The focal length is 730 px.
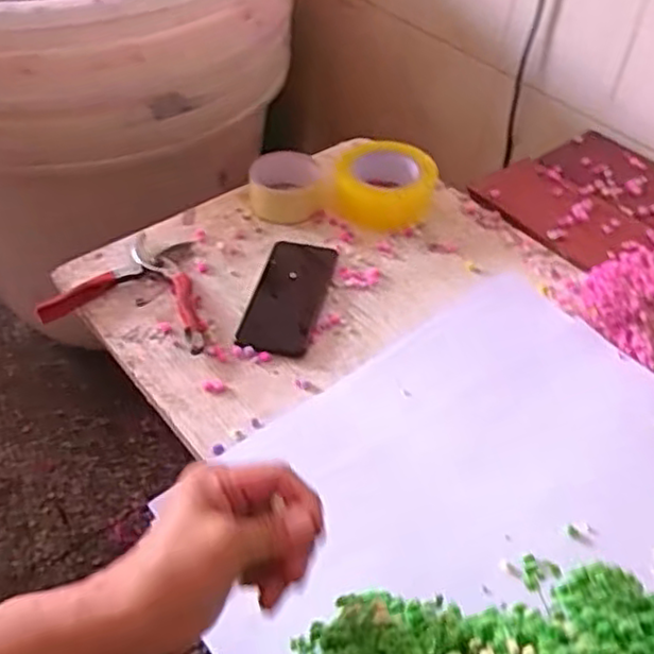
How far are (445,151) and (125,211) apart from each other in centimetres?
58.9

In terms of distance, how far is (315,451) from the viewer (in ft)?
2.123

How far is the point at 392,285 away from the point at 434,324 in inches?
3.38

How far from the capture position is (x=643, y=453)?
643 mm

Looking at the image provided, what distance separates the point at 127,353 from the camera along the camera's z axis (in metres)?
0.739

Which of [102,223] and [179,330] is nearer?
[179,330]

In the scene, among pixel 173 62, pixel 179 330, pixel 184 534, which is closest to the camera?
pixel 184 534

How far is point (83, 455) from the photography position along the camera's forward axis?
1.376 meters

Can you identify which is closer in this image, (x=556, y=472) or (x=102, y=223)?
(x=556, y=472)

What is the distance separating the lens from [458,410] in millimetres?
683

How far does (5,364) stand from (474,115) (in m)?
1.070

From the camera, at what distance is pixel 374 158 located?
3.063 ft

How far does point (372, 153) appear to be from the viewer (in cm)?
93.1

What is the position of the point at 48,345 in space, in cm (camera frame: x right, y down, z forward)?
(-60.4, 4.0, 157.1)

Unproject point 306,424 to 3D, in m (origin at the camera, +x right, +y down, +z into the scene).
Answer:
(-0.019, 0.088, 0.666)

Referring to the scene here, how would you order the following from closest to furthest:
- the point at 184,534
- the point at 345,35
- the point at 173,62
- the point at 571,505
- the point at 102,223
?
1. the point at 184,534
2. the point at 571,505
3. the point at 173,62
4. the point at 102,223
5. the point at 345,35

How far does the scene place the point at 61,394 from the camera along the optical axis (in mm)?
1481

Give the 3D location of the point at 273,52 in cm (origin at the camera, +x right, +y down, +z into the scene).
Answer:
(-8.7, -44.4, 117.0)

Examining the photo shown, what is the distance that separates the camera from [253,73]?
1118 millimetres

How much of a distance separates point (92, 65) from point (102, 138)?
10.9 centimetres

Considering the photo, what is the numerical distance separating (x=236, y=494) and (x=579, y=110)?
0.926m

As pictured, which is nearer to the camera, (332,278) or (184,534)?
(184,534)

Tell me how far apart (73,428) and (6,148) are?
608 millimetres
